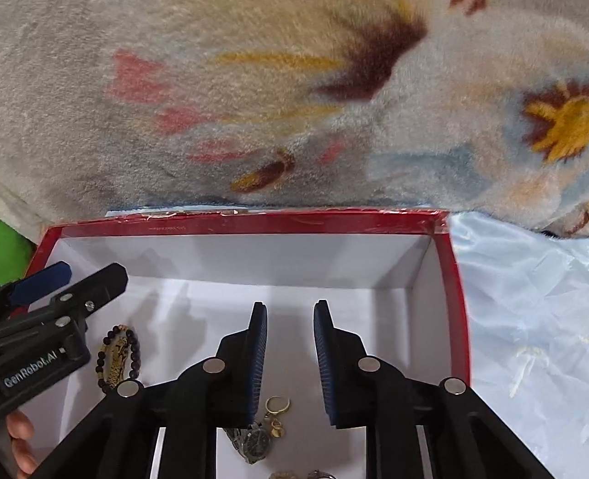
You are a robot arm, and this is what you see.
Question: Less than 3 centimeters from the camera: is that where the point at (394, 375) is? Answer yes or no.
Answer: No

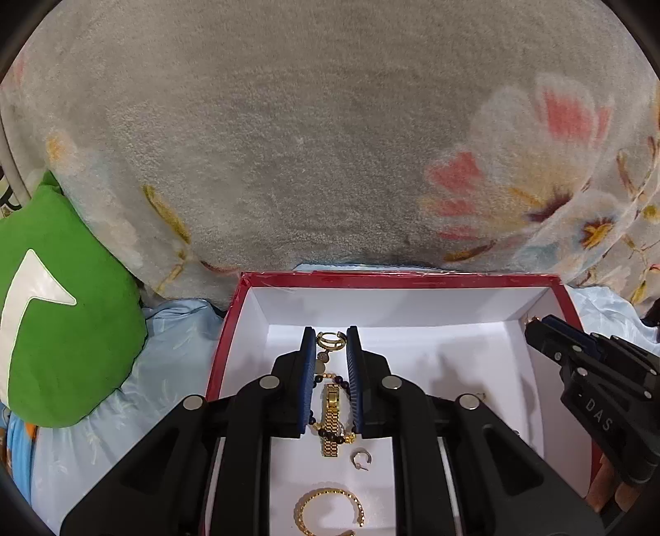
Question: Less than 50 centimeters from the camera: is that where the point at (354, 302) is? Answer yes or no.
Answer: Yes

